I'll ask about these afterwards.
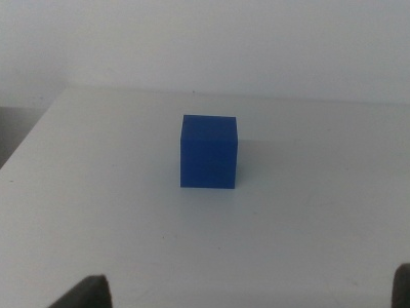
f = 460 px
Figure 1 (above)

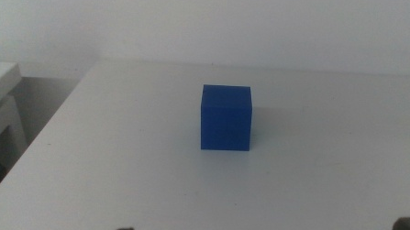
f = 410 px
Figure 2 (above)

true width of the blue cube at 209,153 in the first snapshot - 5.0 cm.
